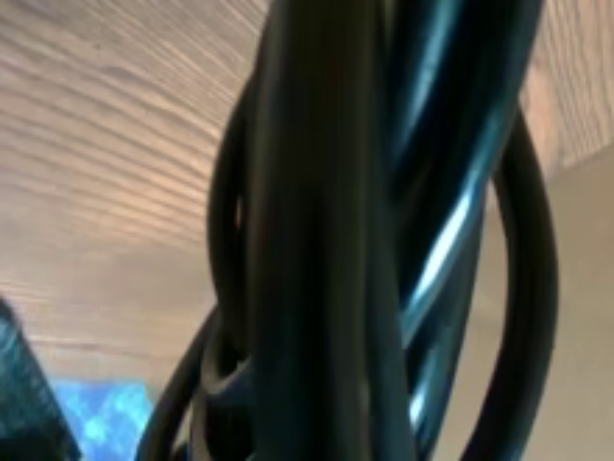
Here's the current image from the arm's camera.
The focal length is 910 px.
**What is the depth value of the spot at pixel column 71, row 264? (Unit: centimeters) No need to be exact. Spell it out.**
fifty-four centimetres

**Is the spot at pixel column 590, row 143 nearer than 50 centimetres to the camera or not?**
no

**The spot at pixel column 595, row 185 or the spot at pixel column 23, row 48, farther from camera?**
the spot at pixel column 595, row 185

**How distant is the spot at pixel column 595, row 185 from the spot at pixel column 65, row 328? (Unit: centimeters) No need to be exact. Spell it out.**
forty-five centimetres

**Any idea how far the spot at pixel column 20, row 196 is from the spot at pixel column 414, row 219? (Unit: centimeters) No need to be exact. Spell it out.**
forty centimetres

**Which is the more distant of the spot at pixel column 414, row 219 and the spot at pixel column 65, row 328?**
the spot at pixel column 65, row 328

**what's the real distance the spot at pixel column 23, row 48 to the spot at pixel column 71, row 264
(Unit: centimeters) No need to be exact. Spell it out.**
twenty-one centimetres

**Does the spot at pixel column 20, row 196 sit beyond the 83 centimetres mark from the camera?**
no

